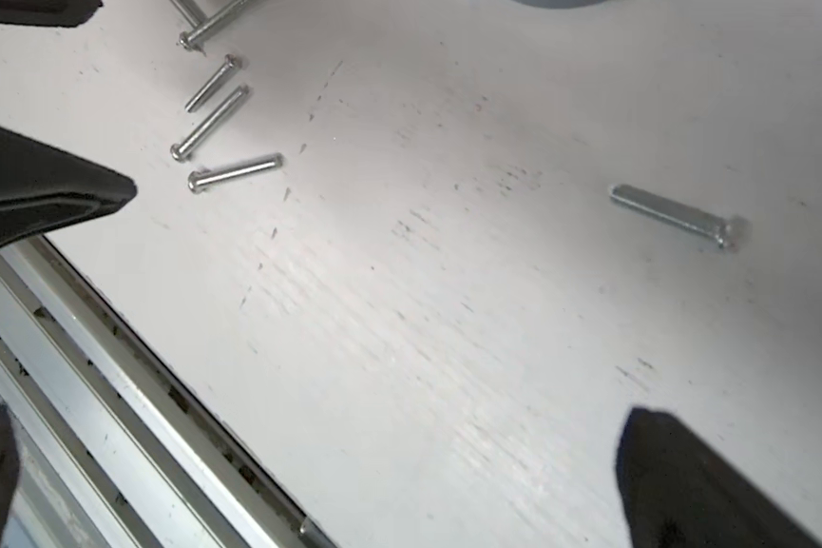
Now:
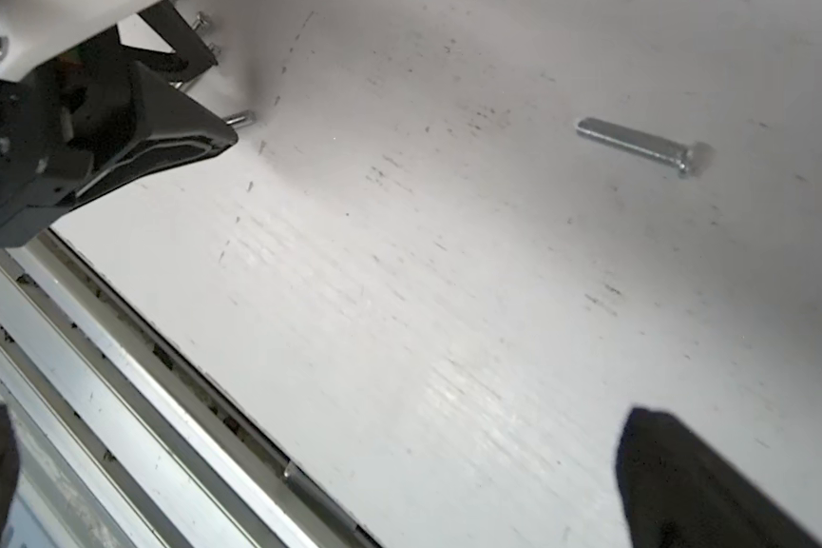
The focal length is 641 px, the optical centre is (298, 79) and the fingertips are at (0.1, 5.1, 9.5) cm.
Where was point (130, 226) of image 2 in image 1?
[151, 266]
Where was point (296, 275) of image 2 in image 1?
[319, 327]
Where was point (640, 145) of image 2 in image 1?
[676, 216]
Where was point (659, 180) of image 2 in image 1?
[696, 253]
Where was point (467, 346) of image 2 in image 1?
[493, 412]
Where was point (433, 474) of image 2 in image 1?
[455, 542]
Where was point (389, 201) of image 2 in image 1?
[415, 257]
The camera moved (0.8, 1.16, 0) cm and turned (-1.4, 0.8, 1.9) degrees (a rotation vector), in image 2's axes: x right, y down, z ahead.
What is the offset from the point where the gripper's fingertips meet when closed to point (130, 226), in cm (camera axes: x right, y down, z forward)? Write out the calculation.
In image 1: (151, 266)
Lens distortion: small, but non-square pixels can throw off triangulation
Depth ≈ 29.1 cm
Right of the camera ≈ -7.7 cm
Down from the camera ≈ 6.2 cm
Offset = (right, down, depth) − fingertips = (-7.7, 6.2, 29.1) − (0.1, 5.1, 9.5) = (-7.8, 1.1, 19.6) cm
Between the fingers? no
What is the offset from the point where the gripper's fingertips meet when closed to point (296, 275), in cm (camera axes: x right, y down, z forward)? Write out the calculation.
In image 1: (319, 327)
Lens distortion: small, but non-square pixels can throw off triangulation
Depth ≈ 25.0 cm
Right of the camera ≈ -0.1 cm
Down from the camera ≈ 7.1 cm
Offset = (right, down, depth) − fingertips = (-0.1, 7.1, 25.0) − (0.1, 5.1, 9.5) = (-0.2, 2.0, 15.5) cm
Between the fingers? no
